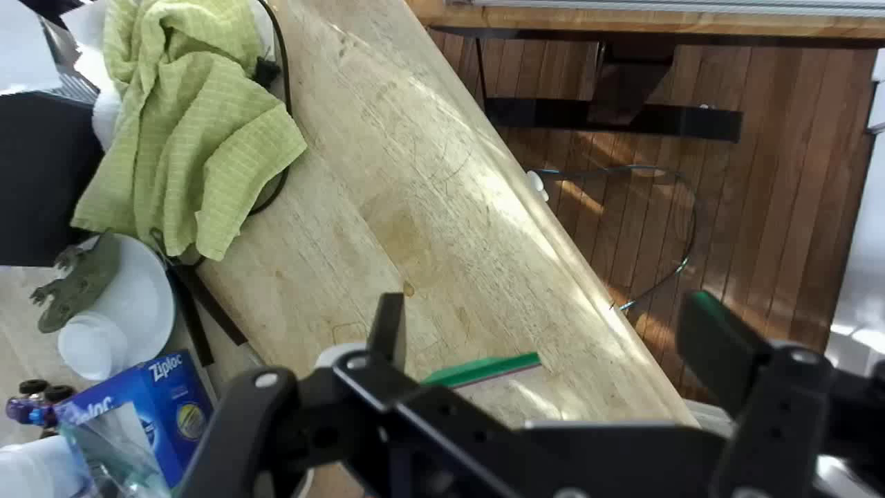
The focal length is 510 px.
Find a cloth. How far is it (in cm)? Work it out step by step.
Position in the image: (207, 139)
Edges: (120, 113), (305, 144)
Apparent size = sqrt((305 - 120)^2 + (144 - 113)^2) = 188 px
Actual size ≈ 19.9 cm
Distance = focal length * actual size / apparent size = 510 * 19.9 / 188 = 54.0 cm
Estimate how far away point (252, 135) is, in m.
0.575
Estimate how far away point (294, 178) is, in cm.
60.2
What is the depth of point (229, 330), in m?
0.609
